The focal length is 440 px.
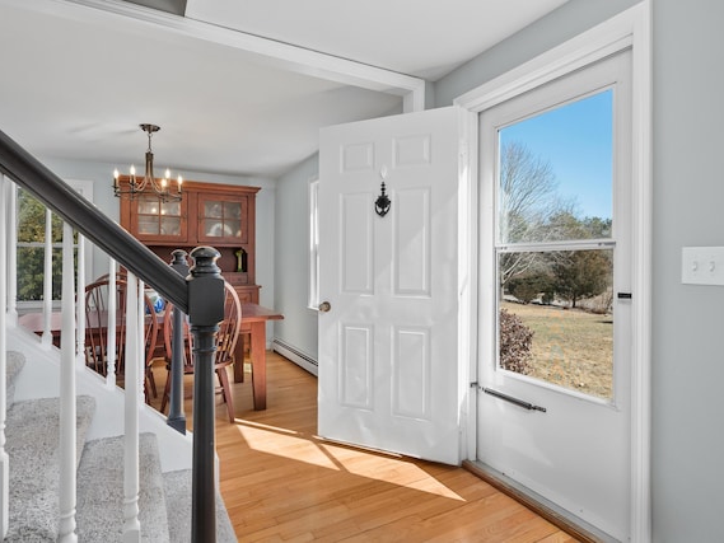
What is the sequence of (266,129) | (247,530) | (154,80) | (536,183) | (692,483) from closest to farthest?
(692,483), (247,530), (536,183), (154,80), (266,129)

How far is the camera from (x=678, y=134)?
1.57m

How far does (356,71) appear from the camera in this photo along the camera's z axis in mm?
2559

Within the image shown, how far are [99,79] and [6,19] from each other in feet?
2.23

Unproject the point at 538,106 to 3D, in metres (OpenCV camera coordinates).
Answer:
(0.87, -0.82, 2.19)

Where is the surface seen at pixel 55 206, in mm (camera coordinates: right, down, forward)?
(-667, -141, 961)

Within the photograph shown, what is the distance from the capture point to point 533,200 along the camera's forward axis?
2.24 m

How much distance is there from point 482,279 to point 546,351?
534mm

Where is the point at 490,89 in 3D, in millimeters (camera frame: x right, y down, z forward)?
(674, -954, 2327)

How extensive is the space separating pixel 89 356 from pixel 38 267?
8.49 ft

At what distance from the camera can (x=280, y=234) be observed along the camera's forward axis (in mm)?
5702

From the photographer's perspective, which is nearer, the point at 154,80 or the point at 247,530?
the point at 247,530

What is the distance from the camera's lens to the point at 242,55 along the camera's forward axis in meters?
2.29

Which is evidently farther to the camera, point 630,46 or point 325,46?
point 325,46

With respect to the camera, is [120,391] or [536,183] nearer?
[120,391]

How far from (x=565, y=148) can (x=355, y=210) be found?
3.91ft

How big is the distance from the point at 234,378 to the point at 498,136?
3.15 meters

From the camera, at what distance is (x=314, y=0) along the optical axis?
1.95 meters

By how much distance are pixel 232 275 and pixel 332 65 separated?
3.62 metres

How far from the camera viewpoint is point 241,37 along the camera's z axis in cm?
223

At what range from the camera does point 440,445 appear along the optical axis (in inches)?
97.7

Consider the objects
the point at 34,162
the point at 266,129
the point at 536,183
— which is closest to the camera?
the point at 34,162

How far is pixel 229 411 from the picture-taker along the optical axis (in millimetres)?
3191
